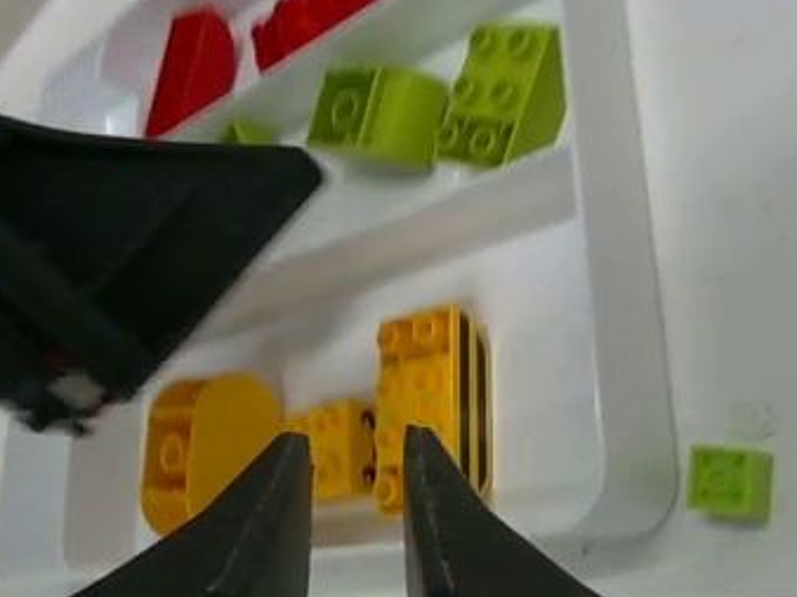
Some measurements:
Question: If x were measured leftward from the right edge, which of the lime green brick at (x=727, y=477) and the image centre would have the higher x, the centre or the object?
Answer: the centre

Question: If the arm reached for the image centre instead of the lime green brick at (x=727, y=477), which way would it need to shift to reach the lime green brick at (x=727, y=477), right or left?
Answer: right

